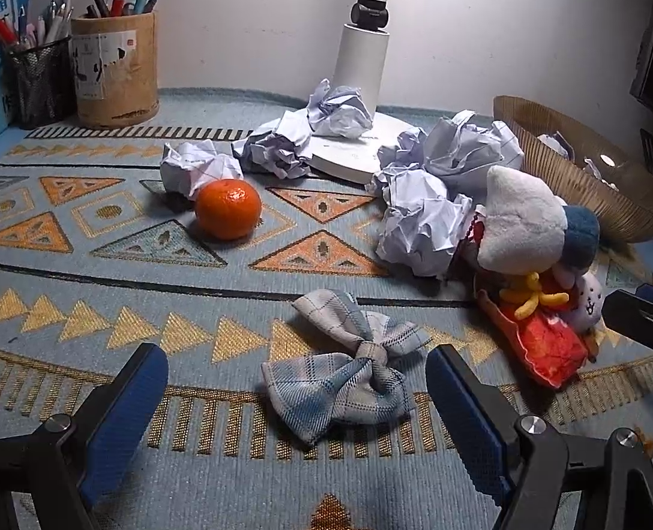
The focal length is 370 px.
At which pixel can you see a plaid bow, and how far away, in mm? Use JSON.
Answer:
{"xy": [341, 372], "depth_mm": 148}

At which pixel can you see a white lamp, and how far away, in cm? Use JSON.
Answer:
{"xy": [362, 57], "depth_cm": 30.6}

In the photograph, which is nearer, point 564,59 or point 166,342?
point 166,342

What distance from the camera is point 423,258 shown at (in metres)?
0.208

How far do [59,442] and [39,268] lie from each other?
16.6cm

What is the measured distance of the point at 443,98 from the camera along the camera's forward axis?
41.6 centimetres

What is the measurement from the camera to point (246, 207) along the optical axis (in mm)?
212

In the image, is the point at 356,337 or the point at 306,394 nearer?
the point at 306,394

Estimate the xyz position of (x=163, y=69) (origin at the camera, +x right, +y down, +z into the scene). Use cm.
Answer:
(-19.0, -23.2, 36.1)

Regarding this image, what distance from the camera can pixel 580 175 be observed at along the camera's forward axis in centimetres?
25.1

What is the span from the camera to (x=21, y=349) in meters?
0.134

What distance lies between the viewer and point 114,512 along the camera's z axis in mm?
98

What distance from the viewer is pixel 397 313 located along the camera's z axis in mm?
202

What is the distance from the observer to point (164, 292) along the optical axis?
183mm

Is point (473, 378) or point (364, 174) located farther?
point (364, 174)

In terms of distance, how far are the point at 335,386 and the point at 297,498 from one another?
0.049 meters

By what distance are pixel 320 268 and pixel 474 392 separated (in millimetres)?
140

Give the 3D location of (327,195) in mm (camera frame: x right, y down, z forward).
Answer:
(1, -53, 279)

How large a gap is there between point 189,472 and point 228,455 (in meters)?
0.017
